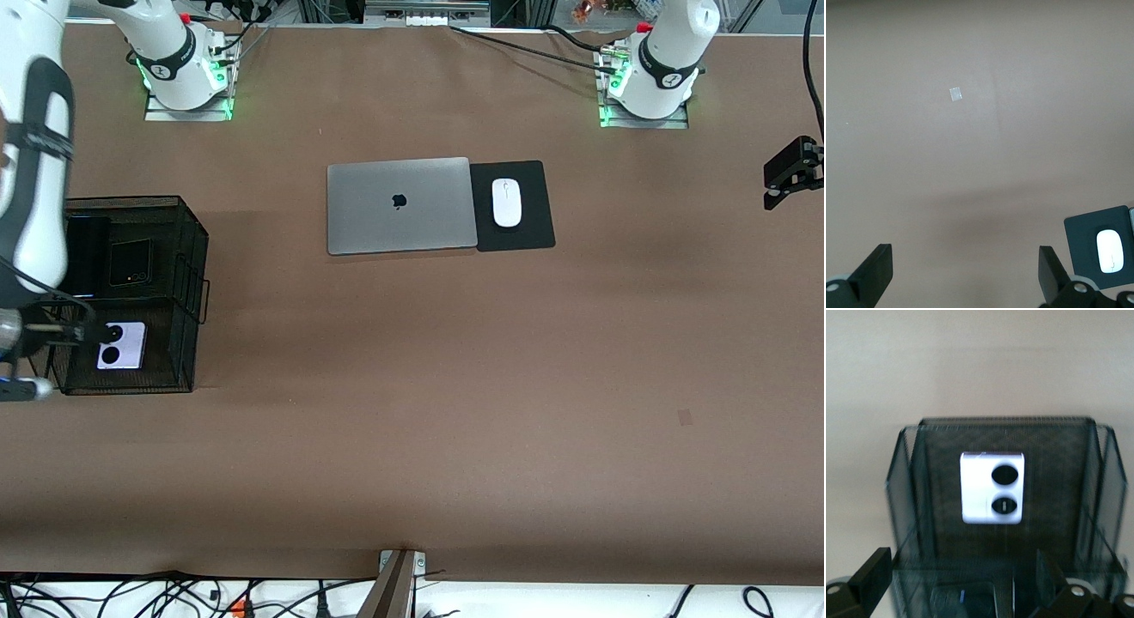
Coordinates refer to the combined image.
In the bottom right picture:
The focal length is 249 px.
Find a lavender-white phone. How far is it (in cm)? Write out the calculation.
Position in the image: (992, 487)
Edge pixels: (960, 487), (1023, 487)
Size in pixels = 1023 − 960 = 63 px
Real size ≈ 9.5 cm
Depth = focal length × real size ÷ size in pixels = 249 × 9.5 ÷ 63 = 37.5 cm
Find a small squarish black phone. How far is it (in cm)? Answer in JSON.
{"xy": [962, 599], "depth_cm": 28.1}
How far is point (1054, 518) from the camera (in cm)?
39.4
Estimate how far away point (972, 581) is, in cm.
27.3
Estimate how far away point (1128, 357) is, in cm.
31.7
